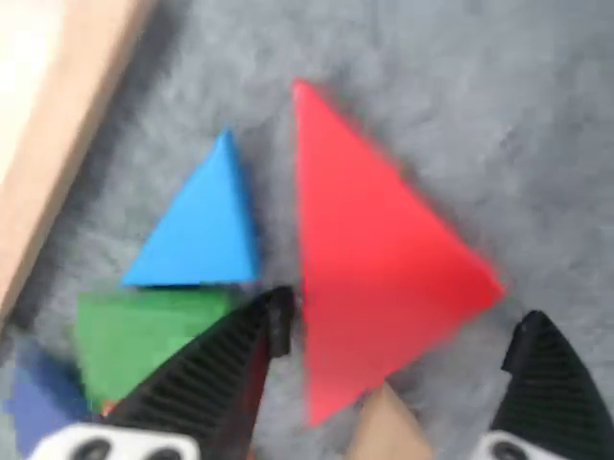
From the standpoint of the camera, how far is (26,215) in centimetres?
9.5

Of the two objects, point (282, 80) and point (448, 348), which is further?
point (448, 348)

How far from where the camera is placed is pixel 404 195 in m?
0.094

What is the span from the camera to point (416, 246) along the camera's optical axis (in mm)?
99

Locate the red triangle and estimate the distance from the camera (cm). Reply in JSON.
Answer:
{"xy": [374, 260], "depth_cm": 10.1}

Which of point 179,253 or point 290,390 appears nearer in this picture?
point 179,253

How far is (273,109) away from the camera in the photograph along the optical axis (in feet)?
0.310

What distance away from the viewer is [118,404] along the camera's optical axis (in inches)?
3.19

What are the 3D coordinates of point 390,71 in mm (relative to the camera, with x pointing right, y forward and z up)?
(19, 91, 32)

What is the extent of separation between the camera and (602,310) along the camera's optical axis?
116mm

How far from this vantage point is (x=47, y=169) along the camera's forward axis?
0.297 ft

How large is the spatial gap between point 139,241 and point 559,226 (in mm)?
103

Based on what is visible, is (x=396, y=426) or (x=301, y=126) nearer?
(x=301, y=126)

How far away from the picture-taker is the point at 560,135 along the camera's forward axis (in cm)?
9.7

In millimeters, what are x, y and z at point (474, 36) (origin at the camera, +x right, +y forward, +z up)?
(35, 88, 38)

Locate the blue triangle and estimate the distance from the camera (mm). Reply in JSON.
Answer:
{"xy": [197, 244], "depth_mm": 98}

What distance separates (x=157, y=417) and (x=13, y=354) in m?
0.073

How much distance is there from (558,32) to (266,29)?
0.193 feet

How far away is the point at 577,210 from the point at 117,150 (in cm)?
10.8
